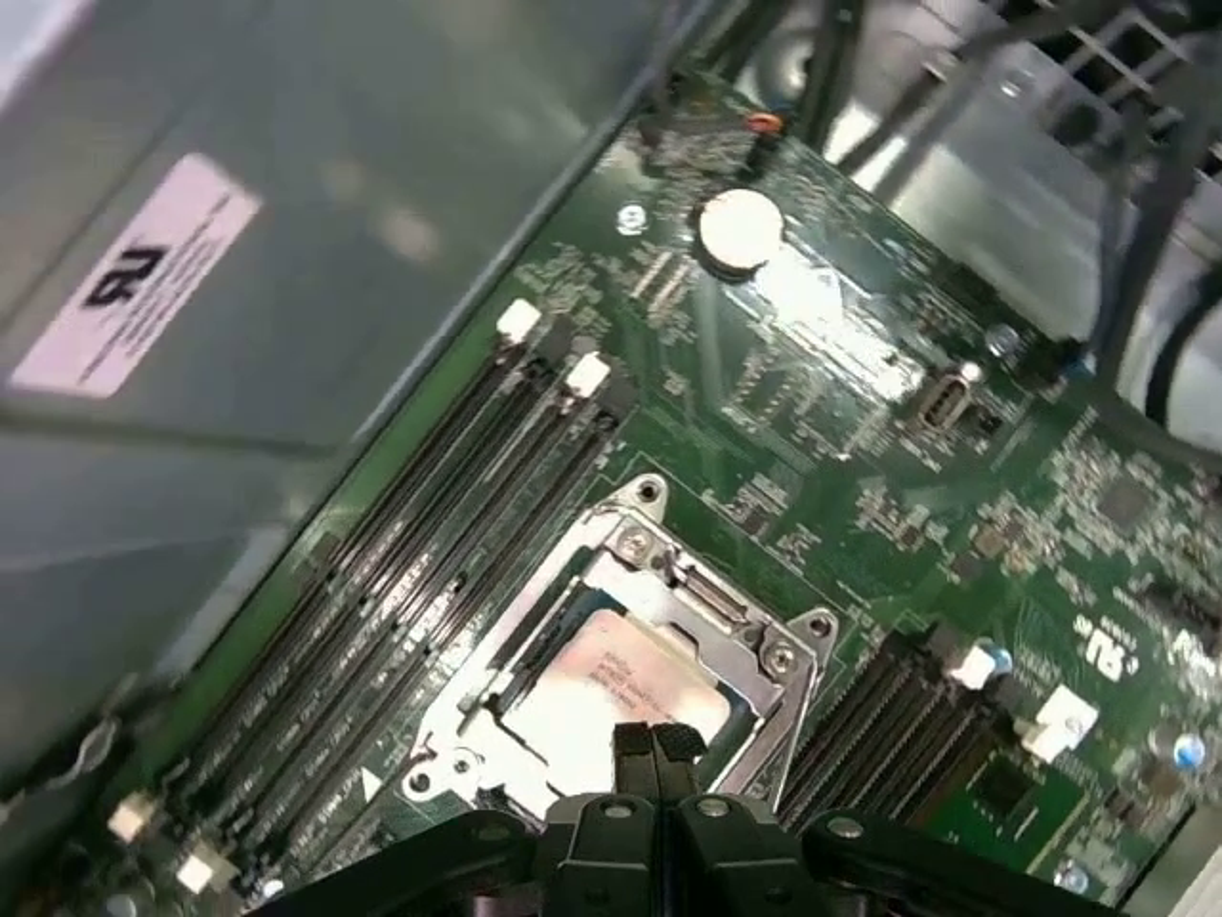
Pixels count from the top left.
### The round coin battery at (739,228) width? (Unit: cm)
2.1

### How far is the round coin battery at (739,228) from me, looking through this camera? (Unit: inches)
7.4

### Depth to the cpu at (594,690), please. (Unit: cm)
18.5

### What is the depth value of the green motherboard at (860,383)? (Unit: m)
0.195

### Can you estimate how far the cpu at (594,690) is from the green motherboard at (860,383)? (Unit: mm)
103

